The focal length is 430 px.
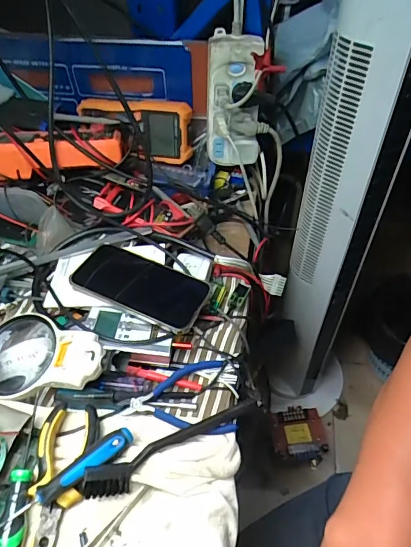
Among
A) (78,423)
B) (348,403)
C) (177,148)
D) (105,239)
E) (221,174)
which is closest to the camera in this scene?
(78,423)

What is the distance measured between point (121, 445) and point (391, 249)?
1083 mm

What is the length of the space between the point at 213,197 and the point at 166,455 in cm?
37.5

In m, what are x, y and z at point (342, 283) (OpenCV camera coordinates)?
(0.261, 0.018, 0.811)

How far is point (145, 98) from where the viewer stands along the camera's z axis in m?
0.64

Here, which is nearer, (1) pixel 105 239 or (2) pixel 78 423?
(2) pixel 78 423

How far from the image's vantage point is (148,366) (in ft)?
1.58

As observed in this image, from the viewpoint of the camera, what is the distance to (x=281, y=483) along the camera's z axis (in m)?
1.02

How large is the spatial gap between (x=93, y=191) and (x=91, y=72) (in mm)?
167

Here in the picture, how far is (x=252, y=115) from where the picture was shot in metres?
0.61

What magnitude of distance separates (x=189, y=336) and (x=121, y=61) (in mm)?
392

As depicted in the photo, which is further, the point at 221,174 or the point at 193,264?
the point at 221,174

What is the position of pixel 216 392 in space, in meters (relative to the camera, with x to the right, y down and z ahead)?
(0.012, 0.132, 0.475)

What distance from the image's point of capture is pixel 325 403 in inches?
44.80

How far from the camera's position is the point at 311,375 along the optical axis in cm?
117.8

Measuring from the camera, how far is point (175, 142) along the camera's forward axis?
0.63 metres

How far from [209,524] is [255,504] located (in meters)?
0.72

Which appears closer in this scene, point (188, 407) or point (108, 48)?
point (188, 407)

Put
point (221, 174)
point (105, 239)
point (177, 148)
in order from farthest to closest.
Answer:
point (221, 174) > point (177, 148) > point (105, 239)

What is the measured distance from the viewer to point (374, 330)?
1.12m

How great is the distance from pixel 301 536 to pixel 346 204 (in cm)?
48.0

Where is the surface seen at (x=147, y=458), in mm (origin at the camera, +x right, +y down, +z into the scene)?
(-54, 173, 399)

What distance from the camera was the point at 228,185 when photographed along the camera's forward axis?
69.3cm
